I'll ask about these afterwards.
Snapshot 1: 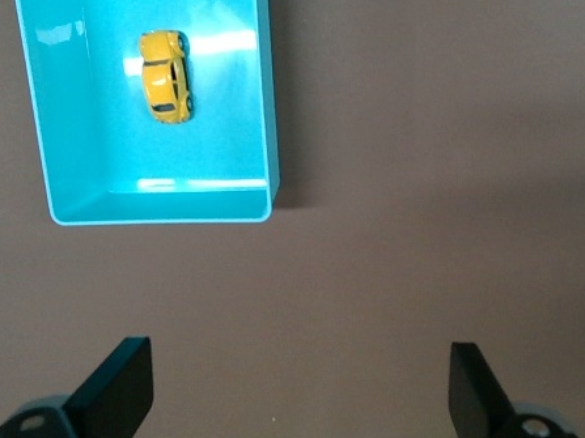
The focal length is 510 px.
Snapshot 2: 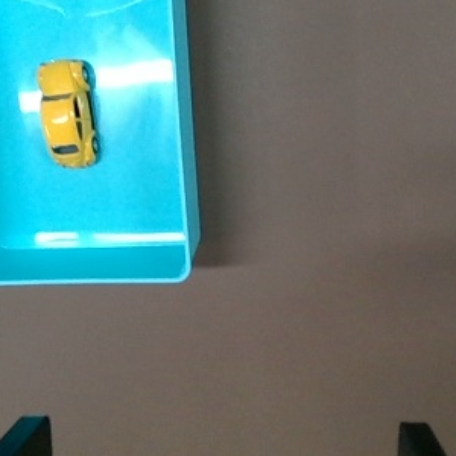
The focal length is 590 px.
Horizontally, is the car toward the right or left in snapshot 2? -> left
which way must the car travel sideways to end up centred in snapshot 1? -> right
